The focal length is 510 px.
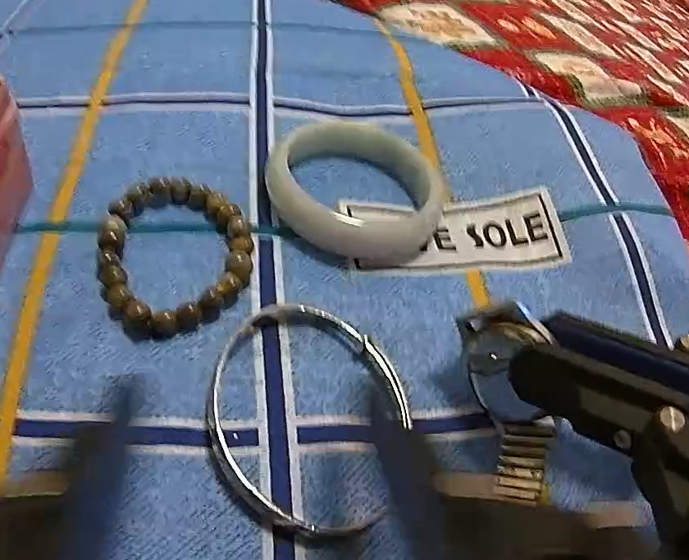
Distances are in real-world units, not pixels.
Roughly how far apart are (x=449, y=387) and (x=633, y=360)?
61mm

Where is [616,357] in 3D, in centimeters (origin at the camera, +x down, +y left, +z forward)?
(2.1, -7.5, 12.3)

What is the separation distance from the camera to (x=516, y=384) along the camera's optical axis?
0.434 ft

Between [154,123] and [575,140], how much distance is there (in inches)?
8.00

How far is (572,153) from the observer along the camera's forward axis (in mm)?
225

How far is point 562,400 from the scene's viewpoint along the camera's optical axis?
0.120 meters

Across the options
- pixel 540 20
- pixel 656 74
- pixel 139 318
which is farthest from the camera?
pixel 656 74

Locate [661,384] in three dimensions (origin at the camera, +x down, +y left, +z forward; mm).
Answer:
(28, -86, 114)

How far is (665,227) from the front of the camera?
209 millimetres

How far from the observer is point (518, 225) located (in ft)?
0.688

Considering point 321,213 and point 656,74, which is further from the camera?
point 656,74

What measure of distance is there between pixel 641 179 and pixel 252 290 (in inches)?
7.94

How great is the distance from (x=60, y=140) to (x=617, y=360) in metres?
0.222

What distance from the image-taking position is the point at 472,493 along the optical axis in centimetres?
8.0

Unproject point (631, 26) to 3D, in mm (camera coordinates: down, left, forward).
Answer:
(-388, -485, 646)

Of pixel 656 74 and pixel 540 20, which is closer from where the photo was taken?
pixel 540 20

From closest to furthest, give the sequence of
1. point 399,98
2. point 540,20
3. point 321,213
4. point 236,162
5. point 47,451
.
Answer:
point 47,451 < point 321,213 < point 236,162 < point 399,98 < point 540,20

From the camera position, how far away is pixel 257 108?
0.223m

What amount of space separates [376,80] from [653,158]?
0.212 m

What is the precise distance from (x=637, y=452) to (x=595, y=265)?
0.368 ft

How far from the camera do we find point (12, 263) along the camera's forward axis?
148mm

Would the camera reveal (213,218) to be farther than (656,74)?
No

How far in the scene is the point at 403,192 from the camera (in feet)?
0.707
